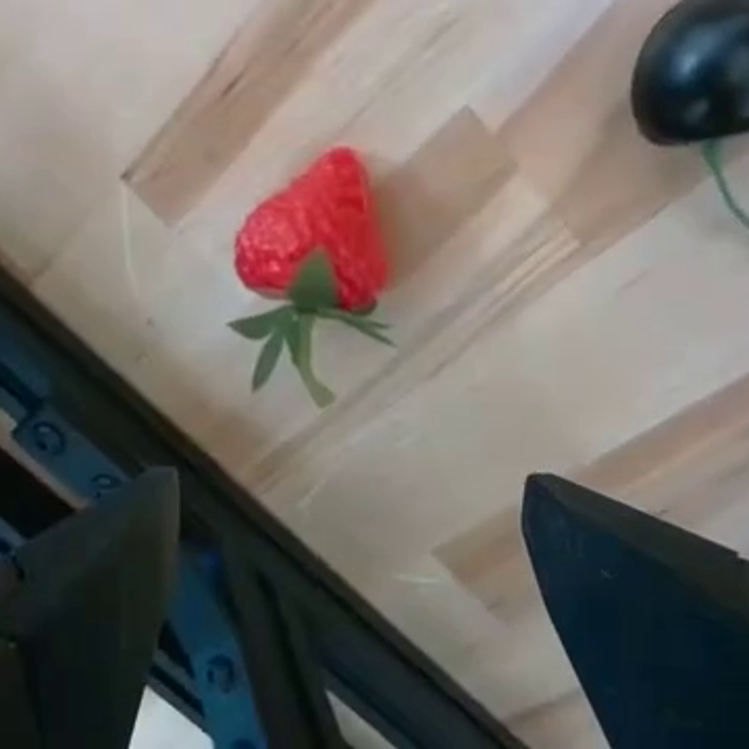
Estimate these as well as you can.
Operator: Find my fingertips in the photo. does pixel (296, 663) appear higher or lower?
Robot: lower
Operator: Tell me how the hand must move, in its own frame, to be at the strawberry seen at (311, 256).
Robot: 0.006 m to the left, 0.032 m up and 0.040 m forward
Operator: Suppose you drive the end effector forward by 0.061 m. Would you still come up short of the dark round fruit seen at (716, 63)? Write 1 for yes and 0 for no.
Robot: 0
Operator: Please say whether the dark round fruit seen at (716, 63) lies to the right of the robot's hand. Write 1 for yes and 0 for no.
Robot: 1
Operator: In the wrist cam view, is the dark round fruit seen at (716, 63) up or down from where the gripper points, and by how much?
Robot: 0.067 m up
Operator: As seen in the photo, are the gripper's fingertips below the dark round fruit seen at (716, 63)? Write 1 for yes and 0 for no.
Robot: 1
